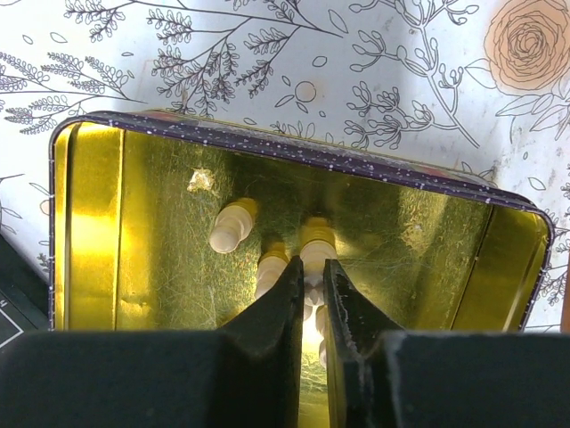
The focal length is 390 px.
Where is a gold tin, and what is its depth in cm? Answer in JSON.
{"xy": [443, 238], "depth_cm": 18.1}
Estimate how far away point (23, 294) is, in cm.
18.2
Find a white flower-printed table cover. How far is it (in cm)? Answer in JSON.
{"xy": [441, 82], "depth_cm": 16.5}
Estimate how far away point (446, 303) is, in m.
0.19
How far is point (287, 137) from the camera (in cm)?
16.8
